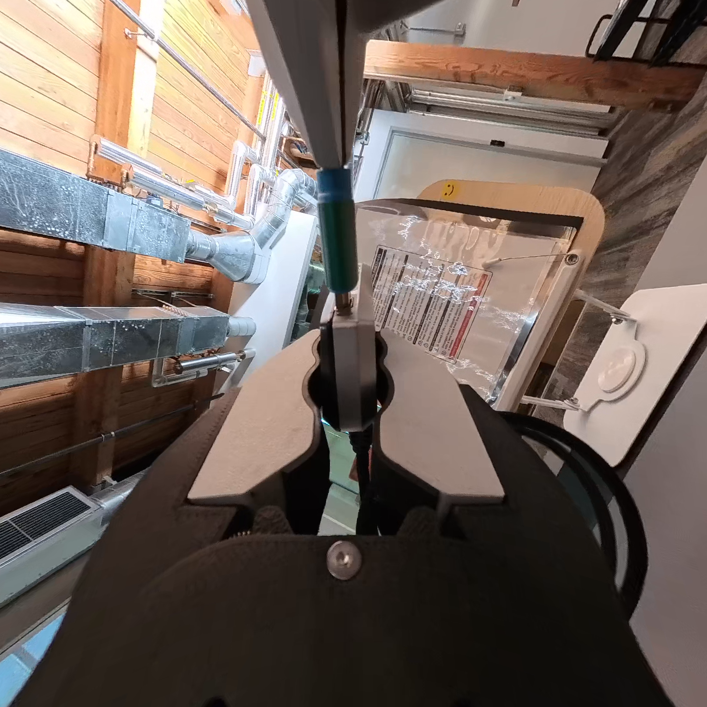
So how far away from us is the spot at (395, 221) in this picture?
1.4 ft
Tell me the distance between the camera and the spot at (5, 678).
5.9 ft
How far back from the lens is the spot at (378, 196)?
12.9 ft
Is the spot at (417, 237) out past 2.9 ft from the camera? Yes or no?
no
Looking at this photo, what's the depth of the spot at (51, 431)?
7.6 ft
